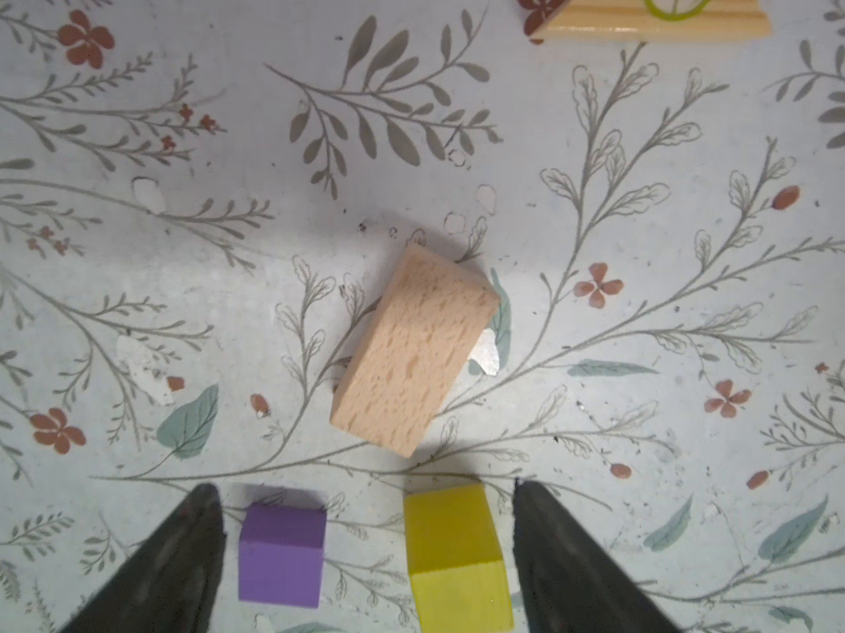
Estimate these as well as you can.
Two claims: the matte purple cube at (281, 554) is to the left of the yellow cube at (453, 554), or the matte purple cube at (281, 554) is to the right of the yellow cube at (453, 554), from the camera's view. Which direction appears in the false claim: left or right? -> right
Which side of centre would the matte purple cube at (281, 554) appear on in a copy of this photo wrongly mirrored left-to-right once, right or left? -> right
